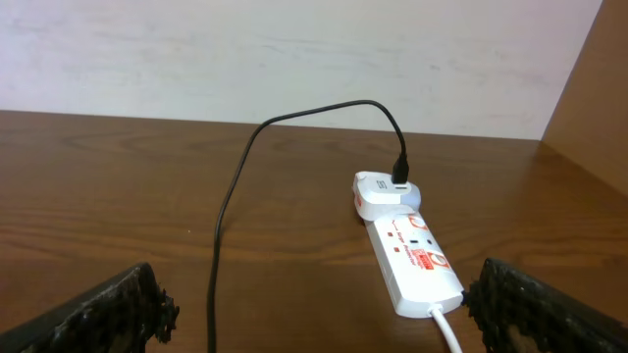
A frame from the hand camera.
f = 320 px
How far away does the surface at column 149, row 161 sit from the point where this was shot? Give it in centimeters. Number only.
46.1
Tell me the distance from the viewpoint to the strip at column 416, row 263. Give it in centimeters. Number only.
29.5
The surface at column 306, row 138 and the surface at column 86, row 172: which one is nearer to the camera?
surface at column 86, row 172
The surface at column 580, row 223 vs the surface at column 156, row 251: how much deeper into the scene is the first? Give it in centimeters. Number only.
10.8
Okay, the surface at column 495, row 315 versus the surface at column 249, row 336: which one's closer to the camera?
surface at column 495, row 315
